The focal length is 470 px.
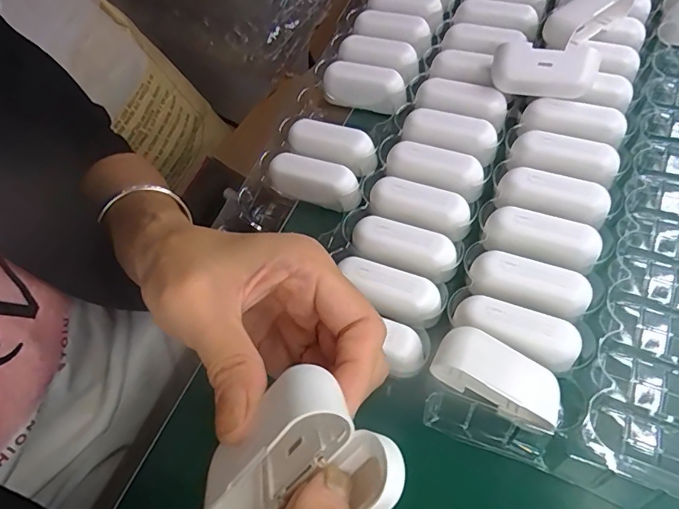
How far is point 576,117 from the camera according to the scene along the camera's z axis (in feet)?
0.992

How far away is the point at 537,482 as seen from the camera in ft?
1.842

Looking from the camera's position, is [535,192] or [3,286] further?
[535,192]

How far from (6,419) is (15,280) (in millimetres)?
72

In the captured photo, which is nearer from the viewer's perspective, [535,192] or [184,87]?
[535,192]

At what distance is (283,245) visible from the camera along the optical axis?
0.196m

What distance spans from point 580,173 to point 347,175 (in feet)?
0.465

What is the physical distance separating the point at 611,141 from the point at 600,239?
0.236 feet

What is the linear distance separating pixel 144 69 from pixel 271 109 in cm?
21.0

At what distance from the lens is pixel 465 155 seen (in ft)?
0.979

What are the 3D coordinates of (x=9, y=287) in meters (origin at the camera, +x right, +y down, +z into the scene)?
(-0.162, 0.016, 0.231)

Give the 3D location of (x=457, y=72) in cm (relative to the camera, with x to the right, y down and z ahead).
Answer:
(8.5, -13.0, 33.7)

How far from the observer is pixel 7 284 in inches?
9.07

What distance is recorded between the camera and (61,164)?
1.024 ft

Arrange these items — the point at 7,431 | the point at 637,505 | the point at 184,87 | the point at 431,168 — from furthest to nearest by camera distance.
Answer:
the point at 184,87 > the point at 431,168 > the point at 7,431 > the point at 637,505

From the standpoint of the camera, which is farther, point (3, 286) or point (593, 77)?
point (593, 77)

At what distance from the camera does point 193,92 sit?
917mm

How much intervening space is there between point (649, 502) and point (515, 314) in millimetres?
101

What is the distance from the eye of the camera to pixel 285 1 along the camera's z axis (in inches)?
33.51

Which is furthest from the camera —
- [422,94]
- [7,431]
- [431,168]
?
[422,94]

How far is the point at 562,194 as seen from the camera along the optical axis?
0.276m

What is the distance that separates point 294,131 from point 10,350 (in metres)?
0.211

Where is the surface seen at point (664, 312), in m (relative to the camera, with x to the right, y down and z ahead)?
(0.180, 0.032, 0.261)
